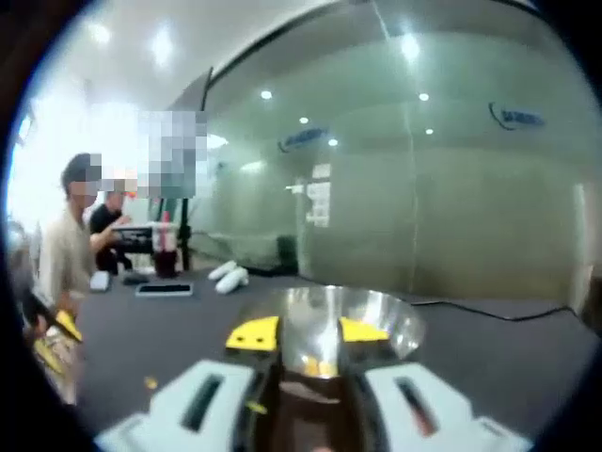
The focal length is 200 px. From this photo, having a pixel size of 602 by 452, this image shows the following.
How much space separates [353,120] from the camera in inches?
22.98

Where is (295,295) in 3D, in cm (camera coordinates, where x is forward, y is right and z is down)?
(25.6, -1.8, 9.0)

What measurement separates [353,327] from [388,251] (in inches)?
19.19

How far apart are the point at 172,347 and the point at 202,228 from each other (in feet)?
3.805

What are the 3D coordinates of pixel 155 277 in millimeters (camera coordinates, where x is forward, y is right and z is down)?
(492, -504, 160)

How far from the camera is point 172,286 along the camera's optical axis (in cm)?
43.4

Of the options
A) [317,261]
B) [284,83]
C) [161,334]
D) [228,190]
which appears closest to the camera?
[161,334]

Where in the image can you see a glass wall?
(423,188)

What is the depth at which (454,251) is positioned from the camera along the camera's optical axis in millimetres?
415

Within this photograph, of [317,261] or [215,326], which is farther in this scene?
[317,261]

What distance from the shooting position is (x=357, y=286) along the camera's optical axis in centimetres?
60.1

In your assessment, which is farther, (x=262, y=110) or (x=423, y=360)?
(x=262, y=110)

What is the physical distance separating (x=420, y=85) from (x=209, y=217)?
1286 millimetres

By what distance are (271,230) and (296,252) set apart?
157 millimetres

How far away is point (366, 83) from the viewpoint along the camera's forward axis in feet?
1.764

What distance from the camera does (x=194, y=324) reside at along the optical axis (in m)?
0.286

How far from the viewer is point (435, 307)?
0.355 m

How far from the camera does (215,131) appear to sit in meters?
1.131
